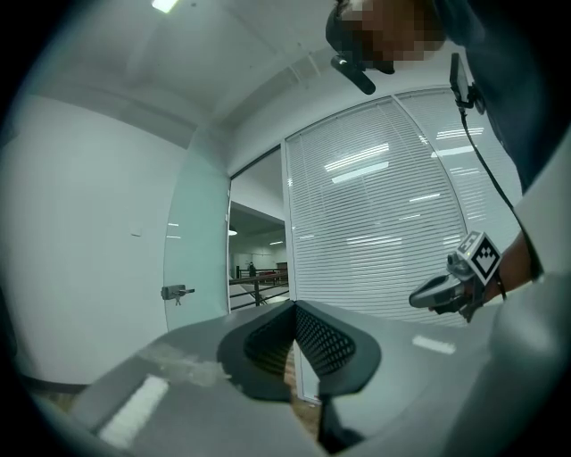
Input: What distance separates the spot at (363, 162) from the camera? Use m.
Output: approximately 0.785 m
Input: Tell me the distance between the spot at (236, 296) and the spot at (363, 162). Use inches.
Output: approximately 83.3 in
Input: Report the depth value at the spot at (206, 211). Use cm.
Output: approximately 109.4 cm
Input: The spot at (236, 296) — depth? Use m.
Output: approximately 1.758 m
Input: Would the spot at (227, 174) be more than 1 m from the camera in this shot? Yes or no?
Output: yes
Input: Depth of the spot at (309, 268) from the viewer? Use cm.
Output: approximately 87.1 cm
